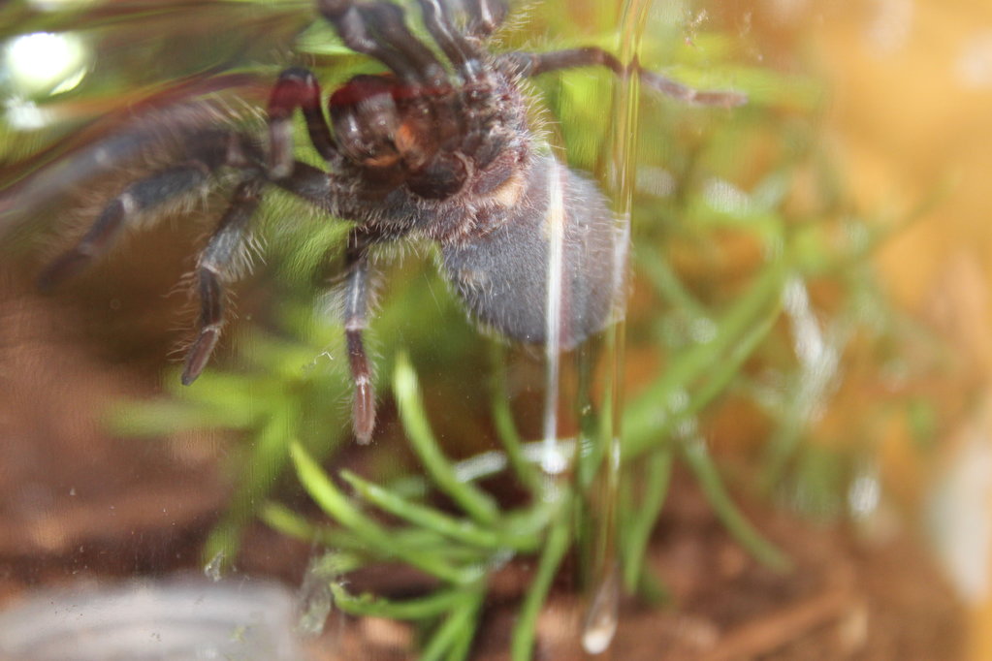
The thin green leaf at (432, 451) is how far from the camera? In cm, please. Leave out the unit. 10.2
